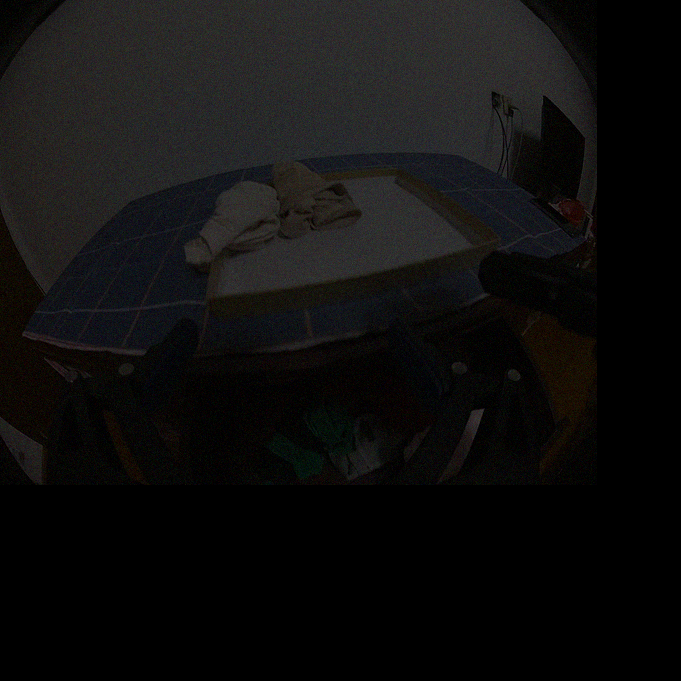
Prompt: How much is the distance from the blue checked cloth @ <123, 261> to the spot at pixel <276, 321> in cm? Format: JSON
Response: {"estimate_cm": 27.8}

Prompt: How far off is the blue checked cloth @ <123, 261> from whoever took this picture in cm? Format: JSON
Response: {"estimate_cm": 28.7}

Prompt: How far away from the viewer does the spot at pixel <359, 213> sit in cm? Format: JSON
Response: {"estimate_cm": 27.6}

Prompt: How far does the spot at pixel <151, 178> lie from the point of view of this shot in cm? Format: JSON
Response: {"estimate_cm": 58.0}

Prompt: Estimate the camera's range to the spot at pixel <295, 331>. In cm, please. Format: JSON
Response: {"estimate_cm": 16.2}

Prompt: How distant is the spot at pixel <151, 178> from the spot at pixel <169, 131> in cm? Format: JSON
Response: {"estimate_cm": 15.7}

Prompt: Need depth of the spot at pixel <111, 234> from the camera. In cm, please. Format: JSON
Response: {"estimate_cm": 39.7}

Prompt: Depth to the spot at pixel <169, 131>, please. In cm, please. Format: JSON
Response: {"estimate_cm": 51.1}

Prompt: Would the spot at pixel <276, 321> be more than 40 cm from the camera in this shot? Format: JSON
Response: {"estimate": false}

